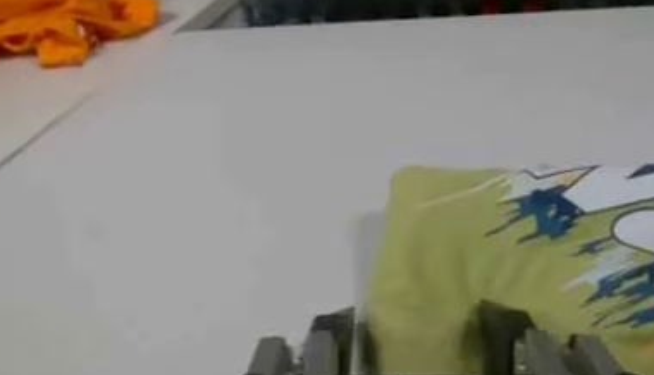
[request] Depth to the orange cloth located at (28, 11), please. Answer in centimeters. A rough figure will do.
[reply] 64cm.
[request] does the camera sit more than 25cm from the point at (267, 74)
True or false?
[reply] True.
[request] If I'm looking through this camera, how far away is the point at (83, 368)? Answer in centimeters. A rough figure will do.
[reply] 25cm.
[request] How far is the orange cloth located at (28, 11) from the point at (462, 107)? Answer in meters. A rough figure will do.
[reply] 0.50m.
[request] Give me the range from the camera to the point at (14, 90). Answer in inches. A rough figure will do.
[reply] 21in.
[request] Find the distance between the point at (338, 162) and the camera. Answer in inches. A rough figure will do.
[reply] 14in.
